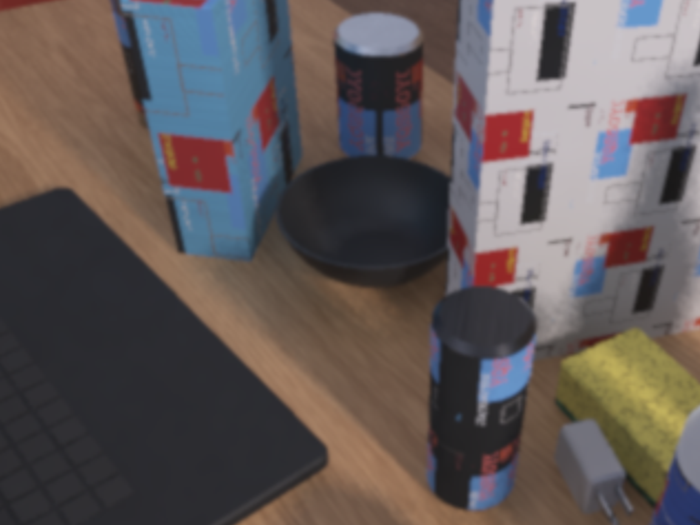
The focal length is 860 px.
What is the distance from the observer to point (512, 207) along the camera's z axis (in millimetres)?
490

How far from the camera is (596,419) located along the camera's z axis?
50.4 cm

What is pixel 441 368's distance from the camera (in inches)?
16.68

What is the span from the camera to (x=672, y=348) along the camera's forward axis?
0.581 metres

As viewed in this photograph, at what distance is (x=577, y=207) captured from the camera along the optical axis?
499 mm

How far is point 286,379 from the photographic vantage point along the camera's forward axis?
1.890ft

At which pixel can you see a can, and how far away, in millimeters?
(379, 85), 719 millimeters

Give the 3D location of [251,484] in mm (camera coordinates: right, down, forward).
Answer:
(-55, 127, 497)

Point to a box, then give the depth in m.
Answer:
[625, 96], 0.457 m

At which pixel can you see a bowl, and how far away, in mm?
[368,220], 699 mm

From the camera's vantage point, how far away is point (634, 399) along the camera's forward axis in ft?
1.621

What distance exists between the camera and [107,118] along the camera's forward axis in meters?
0.844
